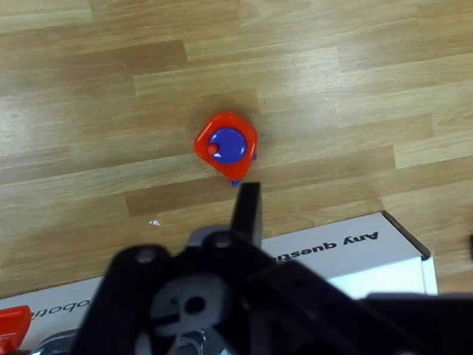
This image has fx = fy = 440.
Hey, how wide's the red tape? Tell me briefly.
5.5 centimetres
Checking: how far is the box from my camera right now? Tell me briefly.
Roughly 37.3 centimetres.
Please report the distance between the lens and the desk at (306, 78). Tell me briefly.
Roughly 42.9 centimetres from the viewpoint.
